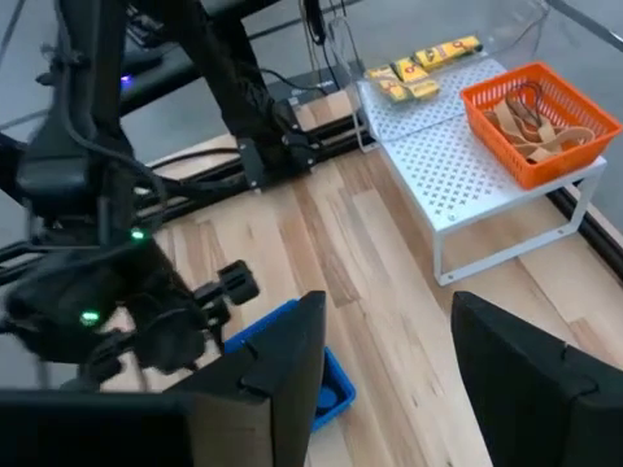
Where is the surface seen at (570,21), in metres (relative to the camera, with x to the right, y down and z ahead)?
(1.480, -1.216, 2.274)

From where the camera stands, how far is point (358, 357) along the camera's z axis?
0.544 m

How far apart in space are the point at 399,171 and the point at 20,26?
461.3 centimetres

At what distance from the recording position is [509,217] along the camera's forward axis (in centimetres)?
61.0

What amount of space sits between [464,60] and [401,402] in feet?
1.671

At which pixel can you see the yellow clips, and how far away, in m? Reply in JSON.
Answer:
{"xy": [421, 65], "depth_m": 0.640}

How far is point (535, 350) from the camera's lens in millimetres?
68

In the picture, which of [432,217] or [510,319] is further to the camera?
[432,217]

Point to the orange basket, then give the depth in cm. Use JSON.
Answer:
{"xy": [539, 123], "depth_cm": 50.2}

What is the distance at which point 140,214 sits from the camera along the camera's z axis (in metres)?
0.794

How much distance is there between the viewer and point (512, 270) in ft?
1.832

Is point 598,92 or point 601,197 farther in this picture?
point 598,92

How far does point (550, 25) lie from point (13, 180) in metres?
2.684

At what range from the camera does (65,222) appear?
13.96 inches

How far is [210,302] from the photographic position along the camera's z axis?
44.6cm

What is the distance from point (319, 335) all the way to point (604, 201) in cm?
185.8

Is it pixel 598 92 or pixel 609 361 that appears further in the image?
pixel 598 92

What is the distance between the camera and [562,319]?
19.78 inches

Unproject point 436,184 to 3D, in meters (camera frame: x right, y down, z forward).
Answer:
(0.153, -0.059, 0.504)
